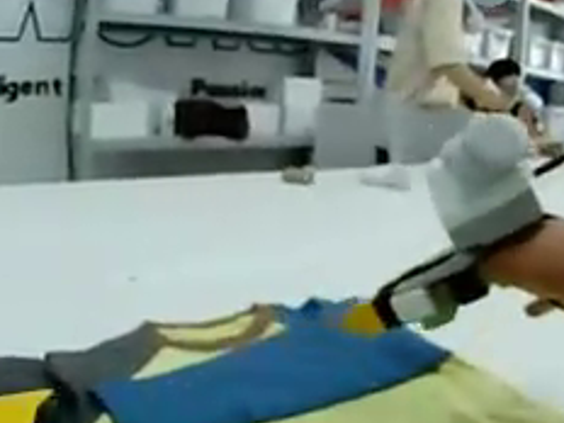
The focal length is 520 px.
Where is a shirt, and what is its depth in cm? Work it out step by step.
Position in the image: (433, 40)
Opposite edges: (402, 29), (464, 43)
Apparent span = √((464 − 402)² + (43 − 29)²) = 64 px
Real span ≈ 23.9 cm
Distance = focal length × real span ÷ apparent span = 520 × 23.9 ÷ 64 = 194.2 cm
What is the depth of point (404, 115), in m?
1.740
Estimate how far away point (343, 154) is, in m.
2.646
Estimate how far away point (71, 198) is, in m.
0.931
